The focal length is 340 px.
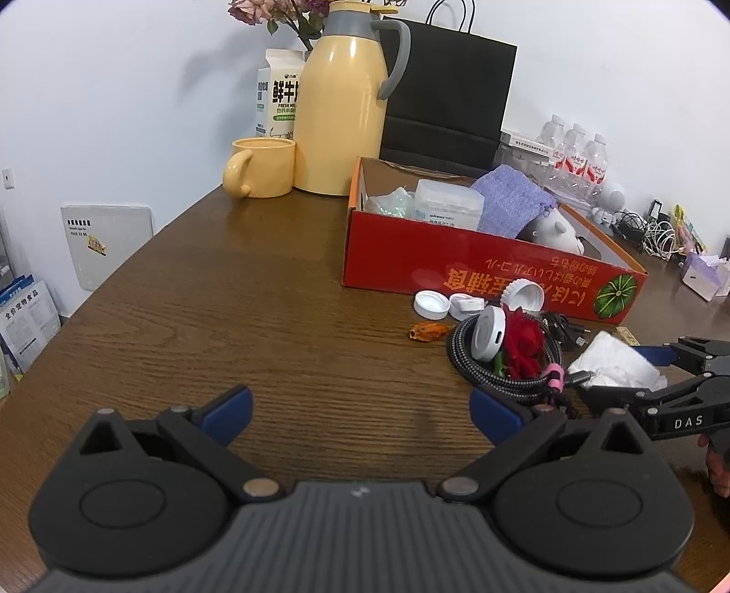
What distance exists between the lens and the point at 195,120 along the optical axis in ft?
2.154

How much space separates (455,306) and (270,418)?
17.0 cm

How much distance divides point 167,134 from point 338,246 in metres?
0.665

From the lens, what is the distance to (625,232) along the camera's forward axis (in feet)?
2.190

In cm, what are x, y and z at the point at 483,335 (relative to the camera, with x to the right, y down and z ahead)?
(8.4, 2.1, 22.6)

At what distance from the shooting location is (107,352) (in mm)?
192

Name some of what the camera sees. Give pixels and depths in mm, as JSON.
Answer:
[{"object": "table", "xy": [228, 292], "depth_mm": 269}, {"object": "yellow jug", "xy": [342, 114], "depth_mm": 428}]

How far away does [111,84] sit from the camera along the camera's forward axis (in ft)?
1.886

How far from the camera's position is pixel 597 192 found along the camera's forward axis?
647 millimetres

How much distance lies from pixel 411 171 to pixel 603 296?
29.8 cm

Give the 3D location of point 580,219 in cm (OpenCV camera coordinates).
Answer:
(31.5, -12.3, 41.1)

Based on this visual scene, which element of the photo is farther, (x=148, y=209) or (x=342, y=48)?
(x=148, y=209)

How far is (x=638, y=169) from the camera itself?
2.074 feet

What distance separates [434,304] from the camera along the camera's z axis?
0.277 m

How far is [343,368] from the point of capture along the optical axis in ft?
0.721

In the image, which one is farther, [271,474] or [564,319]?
[564,319]

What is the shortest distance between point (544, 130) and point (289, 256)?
0.667 metres
